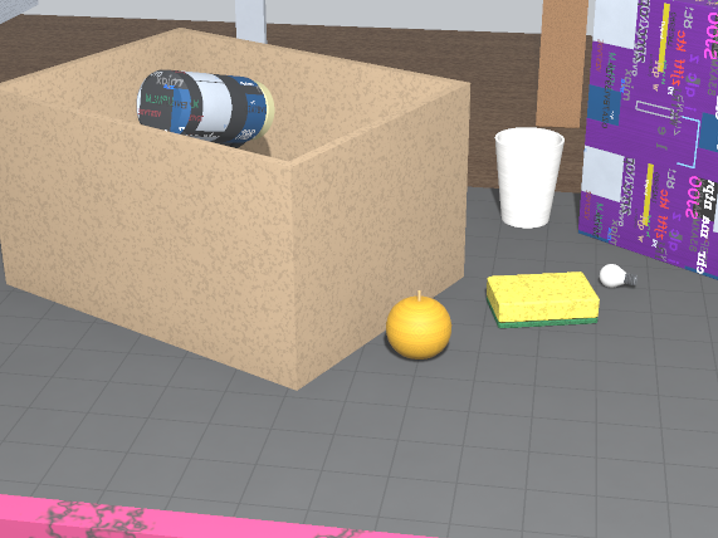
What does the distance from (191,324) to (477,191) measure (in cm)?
52.8

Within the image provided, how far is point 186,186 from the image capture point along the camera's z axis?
1.173 metres

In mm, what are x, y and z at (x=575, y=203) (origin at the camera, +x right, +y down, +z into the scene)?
(270, -82, 1599)

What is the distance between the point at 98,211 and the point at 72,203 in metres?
0.037

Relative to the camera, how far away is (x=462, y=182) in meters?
1.350

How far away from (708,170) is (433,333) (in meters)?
0.377

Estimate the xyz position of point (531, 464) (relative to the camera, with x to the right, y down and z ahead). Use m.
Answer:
(0.145, 0.164, 1.073)

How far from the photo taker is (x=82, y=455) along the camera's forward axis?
3.565ft

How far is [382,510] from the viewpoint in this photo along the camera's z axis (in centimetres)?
101.4

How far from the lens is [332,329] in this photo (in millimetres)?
1209

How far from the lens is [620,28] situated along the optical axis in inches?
54.47

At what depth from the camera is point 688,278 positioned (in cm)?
140.0

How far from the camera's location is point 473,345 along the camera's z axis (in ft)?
4.144

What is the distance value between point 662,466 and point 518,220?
512 mm

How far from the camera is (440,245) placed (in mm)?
1345

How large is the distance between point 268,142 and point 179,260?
0.314m

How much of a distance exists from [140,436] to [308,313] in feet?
0.615

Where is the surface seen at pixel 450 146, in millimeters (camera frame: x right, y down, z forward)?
(94, -126, 1311)

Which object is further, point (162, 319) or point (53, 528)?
point (162, 319)
